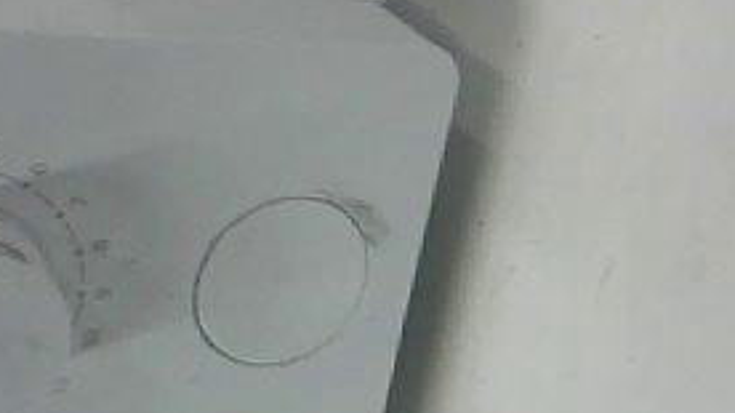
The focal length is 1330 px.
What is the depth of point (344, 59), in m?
0.233
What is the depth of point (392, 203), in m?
0.249
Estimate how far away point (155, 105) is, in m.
0.223
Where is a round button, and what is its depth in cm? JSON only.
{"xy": [283, 281], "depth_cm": 24.8}
